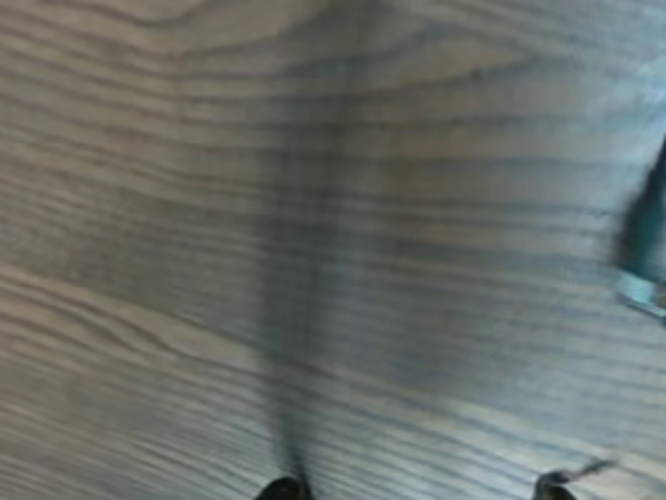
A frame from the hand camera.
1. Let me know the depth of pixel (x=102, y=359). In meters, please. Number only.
0.281
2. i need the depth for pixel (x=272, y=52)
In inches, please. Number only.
9.5
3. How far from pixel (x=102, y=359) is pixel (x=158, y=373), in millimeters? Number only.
22
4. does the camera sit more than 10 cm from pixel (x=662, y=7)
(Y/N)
Y
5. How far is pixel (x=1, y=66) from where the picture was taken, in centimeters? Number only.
26.5
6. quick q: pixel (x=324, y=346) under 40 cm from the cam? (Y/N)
Y
